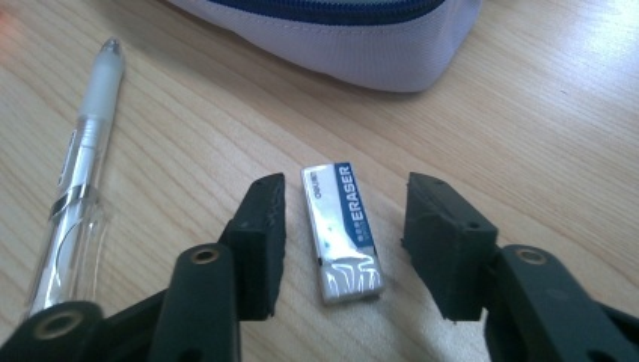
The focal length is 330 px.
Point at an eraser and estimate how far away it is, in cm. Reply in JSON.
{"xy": [351, 281], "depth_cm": 9.3}
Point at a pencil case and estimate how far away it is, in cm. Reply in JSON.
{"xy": [382, 44], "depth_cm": 11.5}
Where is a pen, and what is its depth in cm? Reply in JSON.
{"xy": [65, 275], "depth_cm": 9.9}
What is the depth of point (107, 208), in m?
0.116
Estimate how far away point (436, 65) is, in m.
0.132
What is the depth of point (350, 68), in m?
0.127
